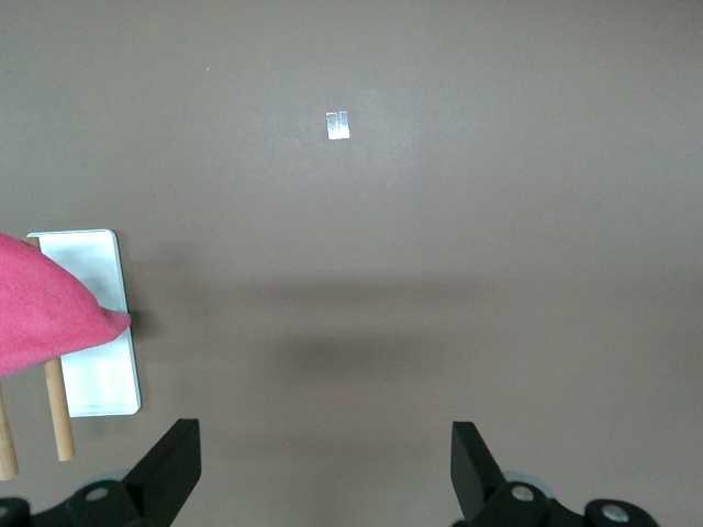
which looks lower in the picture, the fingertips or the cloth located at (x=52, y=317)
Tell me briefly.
In the picture, the fingertips appear lower than the cloth located at (x=52, y=317).
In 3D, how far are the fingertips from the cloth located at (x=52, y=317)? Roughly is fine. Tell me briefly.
The gap from the gripper tips to the cloth located at (x=52, y=317) is around 0.37 m.
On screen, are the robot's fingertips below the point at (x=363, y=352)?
Yes.
